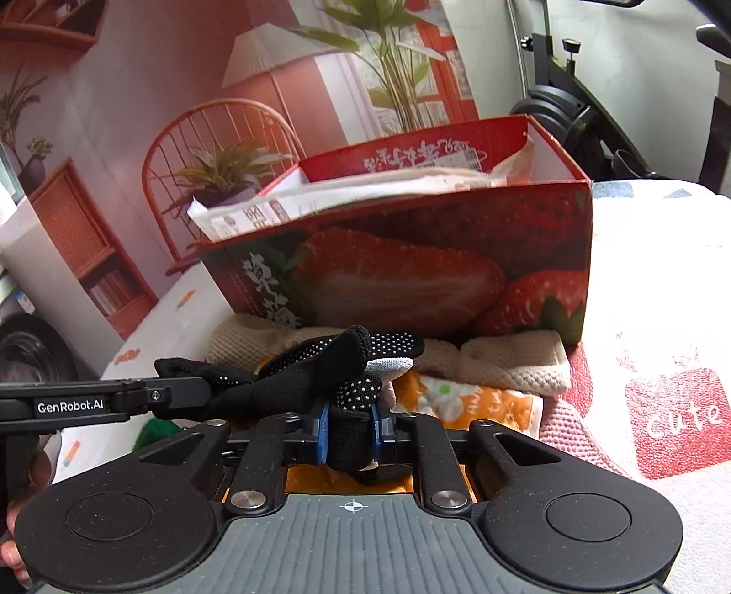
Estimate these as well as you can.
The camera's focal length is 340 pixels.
Tell me the distance from the viewpoint to pixel (346,512). Use cm. Return JSON.
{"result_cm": 5.5}
Give me the depth of the orange flowered cloth at pixel (462,398). Use cm. Return JSON.
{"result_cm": 18.7}
Is pixel (541,140) less than 10 centimetres out from the lens? Return JSON.
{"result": false}
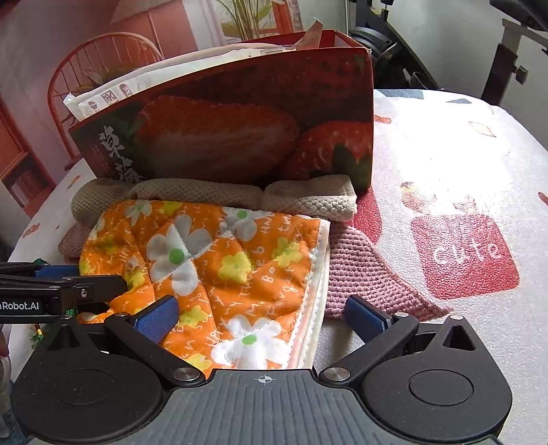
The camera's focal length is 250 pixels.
Tell me the distance from the viewpoint to the printed tablecloth at pixel (445,164). Use cm. Return JSON.
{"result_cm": 23.3}
Give me the depth of pixel (101,99). Use cm. Return JSON.
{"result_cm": 20.3}
Is the red strawberry box at pixel (223,136) less than 48 centimetres out from the lens? Return JSON.
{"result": true}
